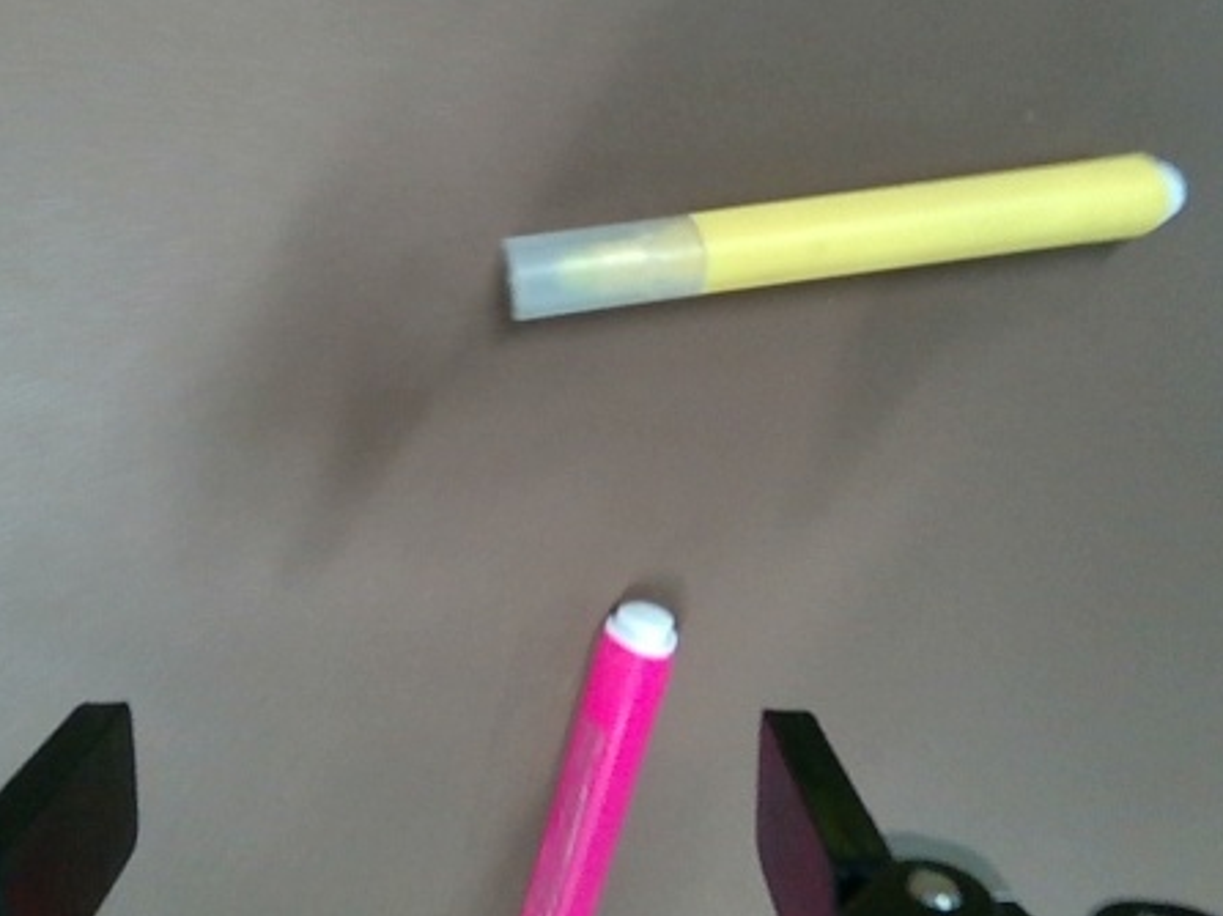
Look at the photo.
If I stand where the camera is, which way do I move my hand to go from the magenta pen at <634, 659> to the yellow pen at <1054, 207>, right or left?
right
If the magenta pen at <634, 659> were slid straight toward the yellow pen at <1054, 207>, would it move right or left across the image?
right
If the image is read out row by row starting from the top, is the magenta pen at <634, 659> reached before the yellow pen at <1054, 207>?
no
